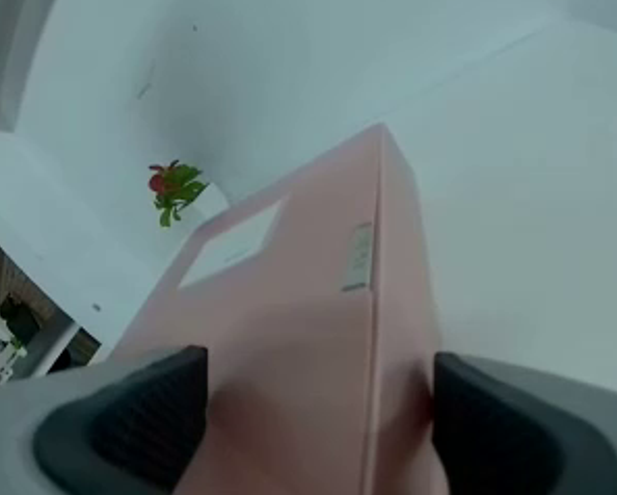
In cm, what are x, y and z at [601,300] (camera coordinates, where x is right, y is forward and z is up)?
(13.8, 11.7, -3.0)

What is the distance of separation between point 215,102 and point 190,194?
6.69 inches

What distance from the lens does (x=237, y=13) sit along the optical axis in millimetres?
389

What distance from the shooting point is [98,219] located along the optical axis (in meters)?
0.890

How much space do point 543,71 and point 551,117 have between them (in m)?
0.091

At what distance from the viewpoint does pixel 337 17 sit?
1.186ft

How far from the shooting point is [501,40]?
32.0cm

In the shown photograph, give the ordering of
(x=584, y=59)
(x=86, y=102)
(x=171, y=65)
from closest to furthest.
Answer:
1. (x=584, y=59)
2. (x=171, y=65)
3. (x=86, y=102)

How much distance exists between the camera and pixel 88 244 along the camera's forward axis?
91.2 cm

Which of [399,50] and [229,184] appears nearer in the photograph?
[399,50]

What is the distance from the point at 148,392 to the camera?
7.2cm

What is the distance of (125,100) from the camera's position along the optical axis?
55.8 centimetres

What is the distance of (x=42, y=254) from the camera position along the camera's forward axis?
2.654 ft

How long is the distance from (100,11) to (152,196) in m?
0.435

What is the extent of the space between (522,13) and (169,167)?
1.963ft

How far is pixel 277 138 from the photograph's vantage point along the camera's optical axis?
523 millimetres

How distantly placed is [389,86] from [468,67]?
0.116 m

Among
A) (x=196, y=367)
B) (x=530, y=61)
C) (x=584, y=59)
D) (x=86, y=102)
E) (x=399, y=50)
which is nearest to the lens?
(x=196, y=367)

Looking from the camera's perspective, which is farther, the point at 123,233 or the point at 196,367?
the point at 123,233

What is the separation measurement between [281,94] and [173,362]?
47.0cm

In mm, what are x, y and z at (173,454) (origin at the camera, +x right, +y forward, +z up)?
(-37, 78, -58)

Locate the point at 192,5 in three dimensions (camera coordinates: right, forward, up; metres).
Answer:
(-0.191, 0.394, 0.380)
